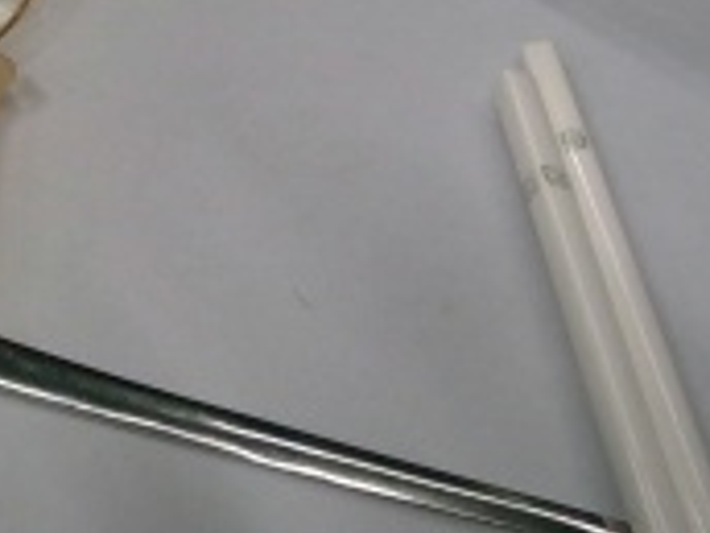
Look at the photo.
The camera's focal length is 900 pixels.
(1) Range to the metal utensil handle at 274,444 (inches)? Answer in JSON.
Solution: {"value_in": 5.9}
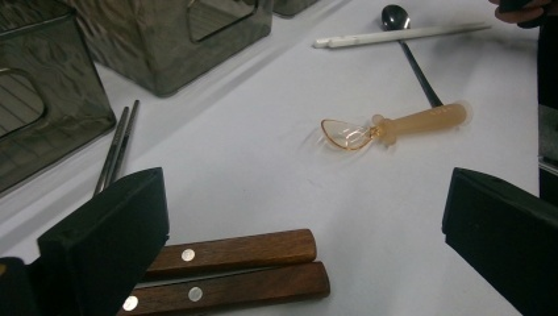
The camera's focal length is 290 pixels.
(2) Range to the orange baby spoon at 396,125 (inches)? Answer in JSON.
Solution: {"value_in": 8.2}
